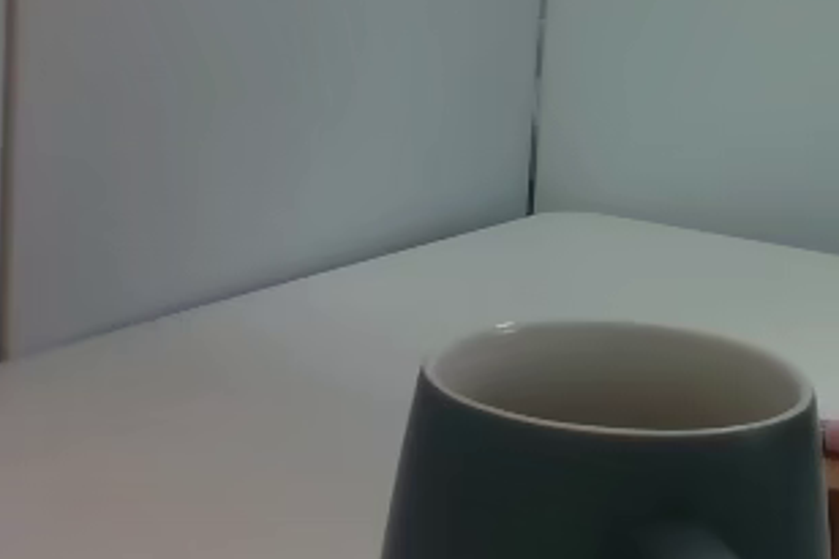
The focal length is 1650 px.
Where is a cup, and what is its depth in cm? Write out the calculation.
Location: (608, 549)
Opposite edges: (390, 518), (824, 518)
Size in the image = 824 − 390 = 434 px
Actual size ≈ 7.7 cm
Distance from the camera = focal length × actual size / size in the image = 1650 × 7.7 / 434 = 29.3 cm
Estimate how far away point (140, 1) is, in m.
0.637
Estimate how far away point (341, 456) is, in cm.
52.8
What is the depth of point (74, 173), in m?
0.618
